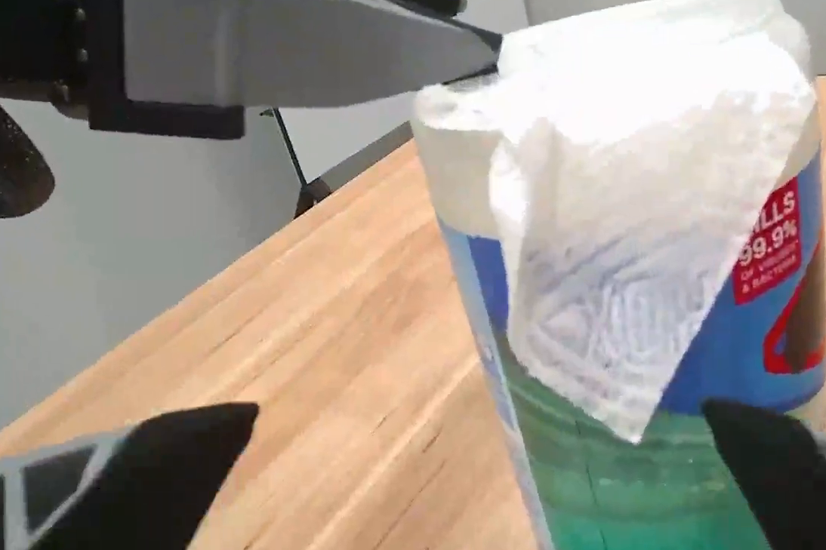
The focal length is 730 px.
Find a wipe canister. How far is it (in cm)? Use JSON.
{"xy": [617, 250], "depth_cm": 14.6}
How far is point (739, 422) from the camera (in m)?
0.10
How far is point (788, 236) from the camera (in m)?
0.17
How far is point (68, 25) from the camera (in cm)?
14.3
